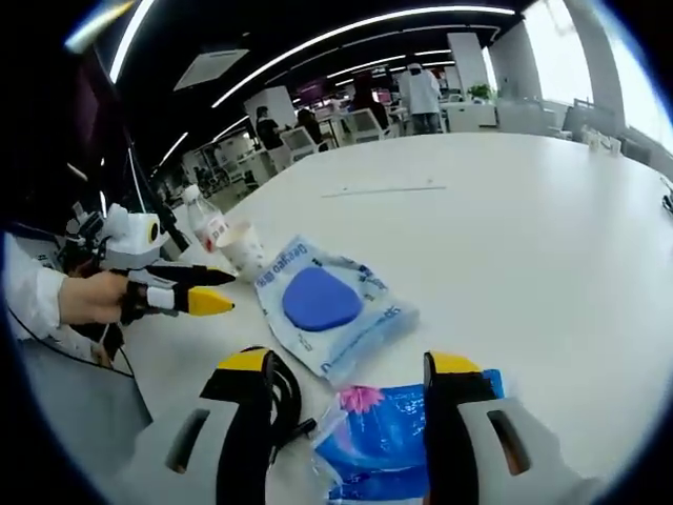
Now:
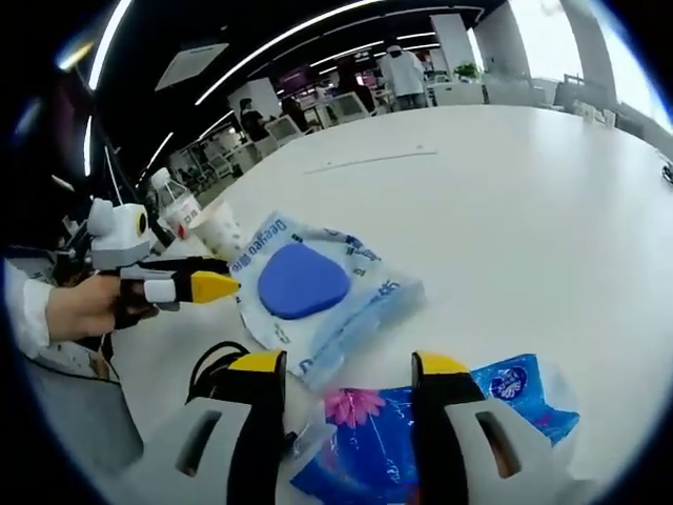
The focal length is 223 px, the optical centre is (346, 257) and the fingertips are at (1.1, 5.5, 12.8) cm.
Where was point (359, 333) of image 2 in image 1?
[367, 345]
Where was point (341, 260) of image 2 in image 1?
[354, 285]
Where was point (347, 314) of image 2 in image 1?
[359, 330]
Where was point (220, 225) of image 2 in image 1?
[246, 246]
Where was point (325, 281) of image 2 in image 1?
[340, 302]
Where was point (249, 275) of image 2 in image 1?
[274, 291]
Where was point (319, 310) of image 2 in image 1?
[336, 326]
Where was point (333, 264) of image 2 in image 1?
[348, 288]
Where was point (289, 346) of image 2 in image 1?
[311, 353]
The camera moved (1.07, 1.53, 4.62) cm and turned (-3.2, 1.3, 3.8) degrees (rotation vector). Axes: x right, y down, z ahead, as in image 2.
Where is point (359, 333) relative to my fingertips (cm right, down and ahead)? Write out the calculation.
In image 1: (367, 345)
Lens distortion: small
Corrected for the turn = (367, 345) rotated by (3.2, -1.3, -3.8) degrees = (367, 329)
Shift in x = 367 - 359 = 8 px, too small to triangulate
Depth by eye ~ 13.6 cm
Right of the camera ~ 0.8 cm
Down from the camera ~ 4.8 cm
From the fingertips = (right, down, depth) - fingertips = (0.8, 4.8, 13.6) - (1.1, 5.5, 12.8) = (-0.3, -0.7, 0.8) cm
Between the fingers? maybe
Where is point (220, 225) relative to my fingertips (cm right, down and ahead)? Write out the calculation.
In image 1: (246, 246)
Lens distortion: too large to triangulate
Depth by eye ~ 24.7 cm
Right of the camera ~ -15.9 cm
Down from the camera ~ -4.0 cm
From the fingertips = (right, down, depth) - fingertips = (-15.9, -4.0, 24.7) - (1.1, 5.5, 12.8) = (-17.0, -9.5, 11.9) cm
Between the fingers? no
